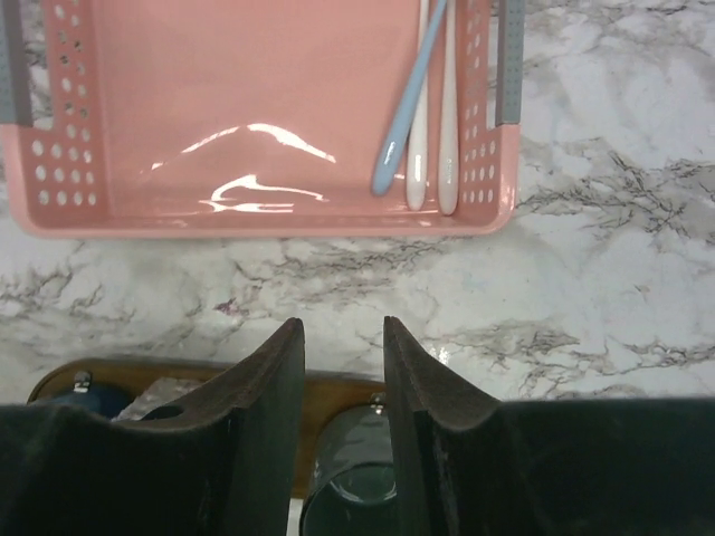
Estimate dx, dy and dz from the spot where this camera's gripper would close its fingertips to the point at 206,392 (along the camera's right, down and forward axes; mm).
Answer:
(-25, 4, -64)

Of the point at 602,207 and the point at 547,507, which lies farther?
the point at 602,207

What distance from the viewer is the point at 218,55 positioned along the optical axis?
12.48 inches

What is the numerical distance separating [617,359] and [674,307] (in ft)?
0.21

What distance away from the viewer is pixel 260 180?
13.03 inches

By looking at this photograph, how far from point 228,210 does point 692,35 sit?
1.244ft

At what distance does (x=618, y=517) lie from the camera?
0.03m

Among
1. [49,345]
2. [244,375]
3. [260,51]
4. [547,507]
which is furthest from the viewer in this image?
[49,345]

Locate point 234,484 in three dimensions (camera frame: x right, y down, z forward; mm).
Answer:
(-20, 34, 69)

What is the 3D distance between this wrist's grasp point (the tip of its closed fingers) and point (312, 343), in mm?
213

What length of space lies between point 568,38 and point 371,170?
179mm

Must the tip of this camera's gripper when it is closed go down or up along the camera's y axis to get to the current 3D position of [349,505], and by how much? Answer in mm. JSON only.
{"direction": "down", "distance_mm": 159}

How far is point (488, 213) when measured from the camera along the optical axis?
274 millimetres

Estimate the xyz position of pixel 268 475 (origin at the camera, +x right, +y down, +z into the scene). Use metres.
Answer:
(-0.019, 0.043, 0.091)

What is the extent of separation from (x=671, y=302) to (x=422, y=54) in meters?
0.29

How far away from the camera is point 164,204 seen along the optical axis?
1.092 feet

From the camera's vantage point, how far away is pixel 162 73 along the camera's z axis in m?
0.32

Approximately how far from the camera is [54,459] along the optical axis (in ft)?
0.11

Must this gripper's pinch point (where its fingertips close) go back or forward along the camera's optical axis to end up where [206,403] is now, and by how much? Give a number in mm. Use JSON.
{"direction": "back", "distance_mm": 71}

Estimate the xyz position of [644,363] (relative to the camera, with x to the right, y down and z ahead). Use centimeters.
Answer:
(24.1, 7.9, 36.9)

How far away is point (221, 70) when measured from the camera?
31.9cm

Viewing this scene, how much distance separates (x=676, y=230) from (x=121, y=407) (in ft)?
1.48

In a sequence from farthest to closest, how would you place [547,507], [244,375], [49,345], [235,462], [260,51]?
[49,345] > [260,51] > [244,375] > [235,462] > [547,507]

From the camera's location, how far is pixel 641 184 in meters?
0.35

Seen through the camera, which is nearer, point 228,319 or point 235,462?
point 235,462

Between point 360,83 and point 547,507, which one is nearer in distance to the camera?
point 547,507

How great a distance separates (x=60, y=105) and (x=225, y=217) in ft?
0.41
